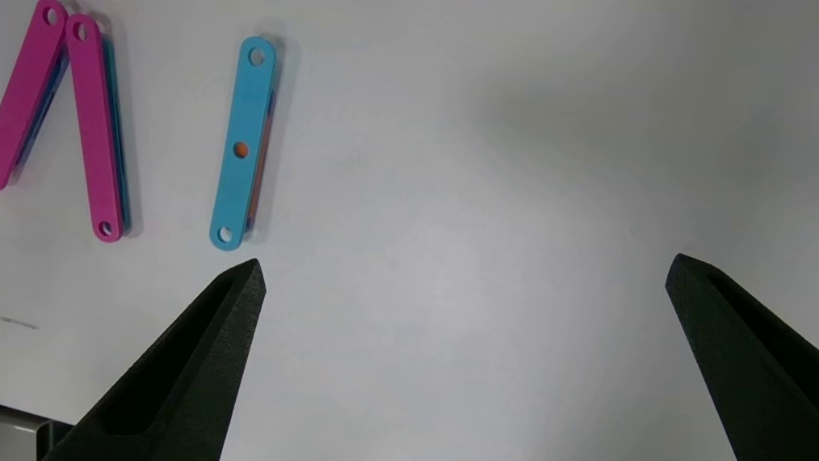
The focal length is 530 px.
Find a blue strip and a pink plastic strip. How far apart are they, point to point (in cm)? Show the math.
Blue strip: at (254, 75), depth ≈ 28.2 cm
Pink plastic strip: at (43, 41), depth ≈ 30.1 cm
Offset in the image plane ≈ 13.2 cm
Depth offset = 30.1 - 28.2 = 1.9 cm
Distance = sqrt(offset in the image plane^2 + depth offset^2) = sqrt(13.2^2 + 1.9^2) = 13.3 cm
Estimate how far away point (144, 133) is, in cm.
31.7
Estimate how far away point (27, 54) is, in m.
0.30
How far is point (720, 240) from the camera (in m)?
0.27
